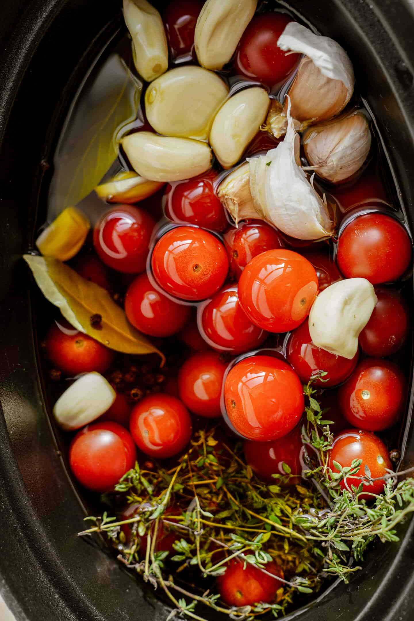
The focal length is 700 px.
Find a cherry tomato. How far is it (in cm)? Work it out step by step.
Location: (278, 290)
Edges: (264, 329), (291, 250)
Span in pixels = sqrt((291 - 264)**2 + (329 - 250)**2) = 83 px
True span ~ 2.6 cm
Depth = focal length * true span / span in pixels = 700 * 2.6 / 83 = 21.9 cm
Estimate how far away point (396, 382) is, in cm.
23.3
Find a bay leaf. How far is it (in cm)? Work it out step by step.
Location: (87, 305)
Edges: (25, 254), (162, 364)
Span in pixels = sqrt((162 - 25)**2 + (364 - 254)**2) = 176 px
True span ~ 6.4 cm
Depth = focal length * true span / span in pixels = 700 * 6.4 / 176 = 25.5 cm
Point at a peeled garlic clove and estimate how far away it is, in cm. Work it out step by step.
Location: (166, 156)
Edges: (124, 149), (210, 162)
Span in pixels = sqrt((210 - 124)**2 + (162 - 149)**2) = 87 px
True span ~ 3.0 cm
Depth = focal length * true span / span in pixels = 700 * 3.0 / 87 = 24.1 cm
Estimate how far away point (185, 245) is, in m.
0.228
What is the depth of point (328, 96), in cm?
22.6
